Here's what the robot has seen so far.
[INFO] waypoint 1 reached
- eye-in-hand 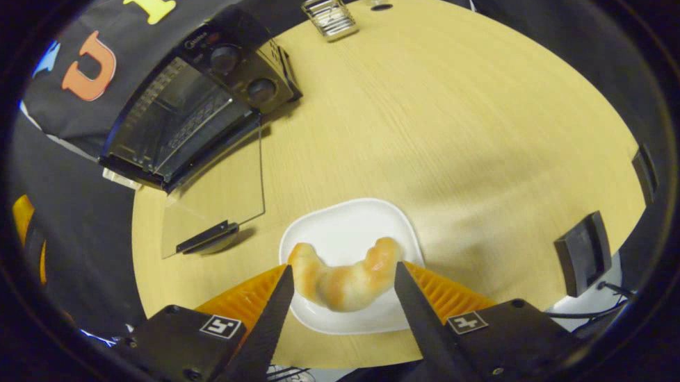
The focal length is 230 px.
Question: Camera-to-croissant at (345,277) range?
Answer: 177 millimetres

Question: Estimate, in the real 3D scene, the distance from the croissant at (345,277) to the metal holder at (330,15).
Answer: 486 millimetres

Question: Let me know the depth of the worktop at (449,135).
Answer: 202 millimetres

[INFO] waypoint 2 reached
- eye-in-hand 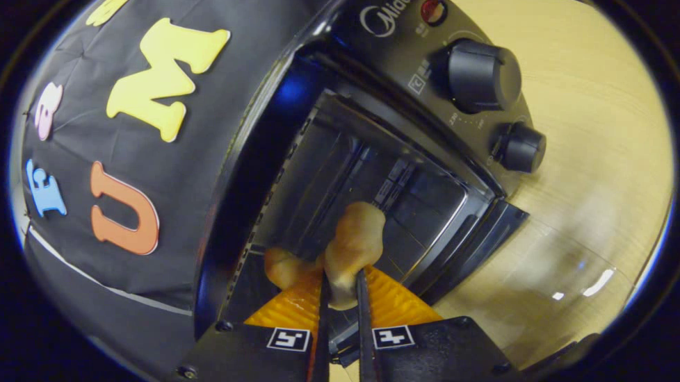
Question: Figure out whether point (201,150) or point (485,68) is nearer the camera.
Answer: point (485,68)

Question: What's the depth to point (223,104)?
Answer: 470 millimetres

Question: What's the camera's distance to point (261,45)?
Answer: 428 millimetres

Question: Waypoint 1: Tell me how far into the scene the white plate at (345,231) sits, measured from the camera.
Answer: 210 millimetres

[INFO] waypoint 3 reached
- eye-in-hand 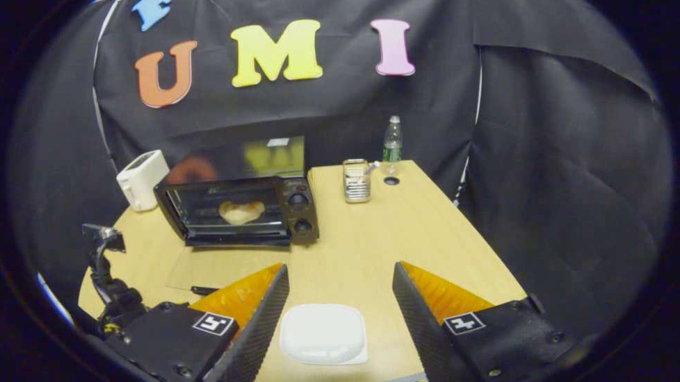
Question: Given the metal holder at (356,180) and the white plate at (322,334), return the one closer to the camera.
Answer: the white plate

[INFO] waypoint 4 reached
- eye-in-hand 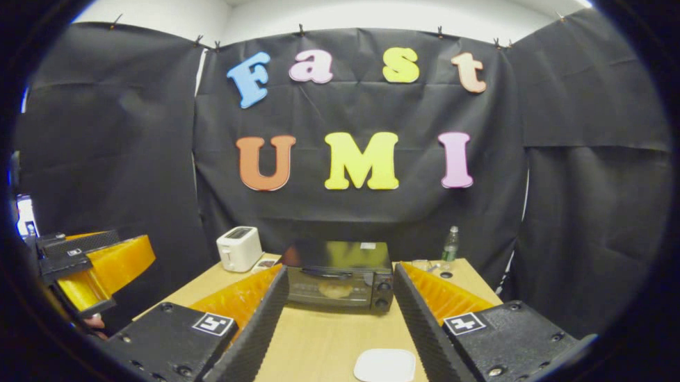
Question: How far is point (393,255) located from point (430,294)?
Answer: 1072 millimetres

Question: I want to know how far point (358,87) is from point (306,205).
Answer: 741 millimetres

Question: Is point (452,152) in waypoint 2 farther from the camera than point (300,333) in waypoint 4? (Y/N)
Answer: N

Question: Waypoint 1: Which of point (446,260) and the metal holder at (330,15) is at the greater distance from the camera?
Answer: the metal holder at (330,15)

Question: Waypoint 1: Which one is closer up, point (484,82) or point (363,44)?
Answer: point (484,82)

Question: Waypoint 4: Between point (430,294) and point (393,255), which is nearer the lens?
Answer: point (430,294)

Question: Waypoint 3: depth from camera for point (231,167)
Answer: 436 millimetres

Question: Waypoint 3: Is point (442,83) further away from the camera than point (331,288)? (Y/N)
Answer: Y

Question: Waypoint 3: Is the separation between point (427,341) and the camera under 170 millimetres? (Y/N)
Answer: Y

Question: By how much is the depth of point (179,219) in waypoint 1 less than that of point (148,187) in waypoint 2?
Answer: 99 millimetres

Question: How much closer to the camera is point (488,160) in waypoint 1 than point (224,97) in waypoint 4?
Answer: 758 millimetres

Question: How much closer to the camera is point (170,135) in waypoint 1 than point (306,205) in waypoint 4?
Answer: 741 millimetres

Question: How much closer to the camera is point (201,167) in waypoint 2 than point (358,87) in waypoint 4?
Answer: 539 millimetres

